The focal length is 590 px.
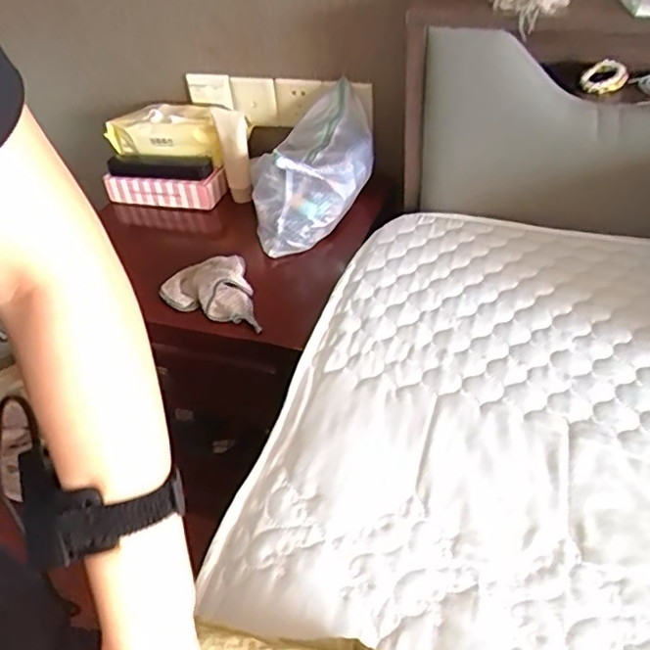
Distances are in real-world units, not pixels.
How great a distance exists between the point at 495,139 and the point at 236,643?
37.48 inches

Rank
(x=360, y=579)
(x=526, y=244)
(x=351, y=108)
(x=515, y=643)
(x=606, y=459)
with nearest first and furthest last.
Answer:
1. (x=515, y=643)
2. (x=360, y=579)
3. (x=606, y=459)
4. (x=526, y=244)
5. (x=351, y=108)

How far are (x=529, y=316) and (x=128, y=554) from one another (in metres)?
0.546

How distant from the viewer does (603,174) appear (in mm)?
893

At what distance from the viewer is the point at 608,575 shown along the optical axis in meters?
0.475

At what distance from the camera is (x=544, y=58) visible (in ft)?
2.613

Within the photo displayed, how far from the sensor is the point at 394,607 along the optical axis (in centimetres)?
46.8

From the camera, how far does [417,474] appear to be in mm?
556

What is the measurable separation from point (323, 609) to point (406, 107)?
2.150 feet

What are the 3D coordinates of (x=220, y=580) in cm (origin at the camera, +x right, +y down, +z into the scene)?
(-8.9, 21.7, 50.3)

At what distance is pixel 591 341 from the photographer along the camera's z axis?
65.3 centimetres

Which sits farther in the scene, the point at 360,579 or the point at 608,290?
the point at 608,290

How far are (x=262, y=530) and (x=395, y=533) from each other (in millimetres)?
119

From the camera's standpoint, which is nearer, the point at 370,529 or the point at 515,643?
the point at 515,643

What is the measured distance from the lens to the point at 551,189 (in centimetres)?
104.8

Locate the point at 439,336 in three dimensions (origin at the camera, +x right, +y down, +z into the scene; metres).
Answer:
(0.133, 0.013, 0.689)

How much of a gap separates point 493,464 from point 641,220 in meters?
0.560

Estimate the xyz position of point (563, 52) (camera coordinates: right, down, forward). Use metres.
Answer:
(0.304, -0.348, 0.753)

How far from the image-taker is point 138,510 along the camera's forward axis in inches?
11.99

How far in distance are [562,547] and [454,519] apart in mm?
89

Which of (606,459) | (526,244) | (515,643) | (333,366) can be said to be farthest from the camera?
(526,244)

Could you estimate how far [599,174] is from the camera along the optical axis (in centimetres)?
89.8

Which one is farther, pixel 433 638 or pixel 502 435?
pixel 502 435
